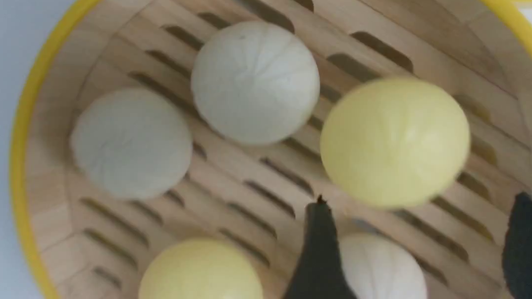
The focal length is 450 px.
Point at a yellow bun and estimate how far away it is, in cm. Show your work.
Location: (200, 270)
Edges: (147, 269), (253, 269)
Apparent span = 253 - 147 = 106 px
Real span ~ 4.8 cm
Depth = focal length * real span / apparent span = 450 * 4.8 / 106 = 20.4 cm
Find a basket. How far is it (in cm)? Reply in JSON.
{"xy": [383, 12], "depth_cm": 18.7}
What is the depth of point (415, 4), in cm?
17.8
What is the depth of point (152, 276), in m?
0.200
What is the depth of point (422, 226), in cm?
20.2
